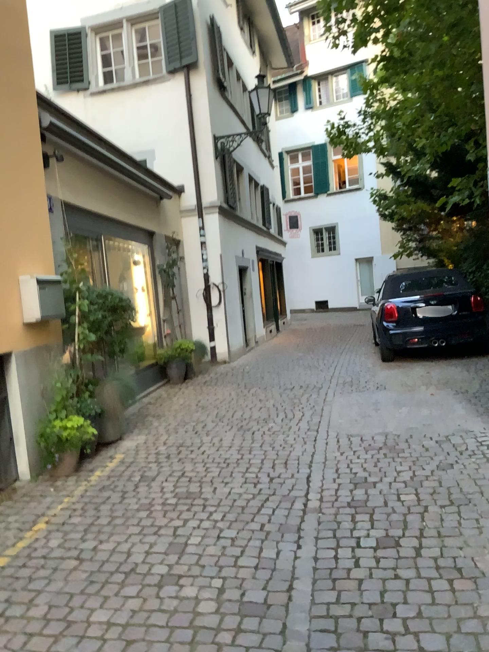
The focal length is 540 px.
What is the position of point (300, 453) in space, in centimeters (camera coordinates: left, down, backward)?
(-46, 109, -440)

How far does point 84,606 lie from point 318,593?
1.04m

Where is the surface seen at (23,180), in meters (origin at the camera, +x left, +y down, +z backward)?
(1.75, -1.10, -4.33)

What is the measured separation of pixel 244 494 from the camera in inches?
142

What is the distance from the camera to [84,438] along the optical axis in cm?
432

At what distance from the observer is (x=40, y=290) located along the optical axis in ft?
14.3

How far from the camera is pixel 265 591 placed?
7.96 ft

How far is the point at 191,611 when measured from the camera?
231 cm

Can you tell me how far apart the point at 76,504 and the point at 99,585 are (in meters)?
1.13

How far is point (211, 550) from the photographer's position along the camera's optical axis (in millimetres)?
2836

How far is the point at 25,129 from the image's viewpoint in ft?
14.3

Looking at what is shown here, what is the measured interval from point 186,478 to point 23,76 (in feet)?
11.3

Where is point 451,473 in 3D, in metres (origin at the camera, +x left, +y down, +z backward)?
(-1.37, 1.02, -3.59)

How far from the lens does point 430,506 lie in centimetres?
313

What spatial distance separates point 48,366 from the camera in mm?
4395

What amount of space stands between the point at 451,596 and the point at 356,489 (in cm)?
126

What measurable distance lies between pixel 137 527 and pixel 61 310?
6.90ft
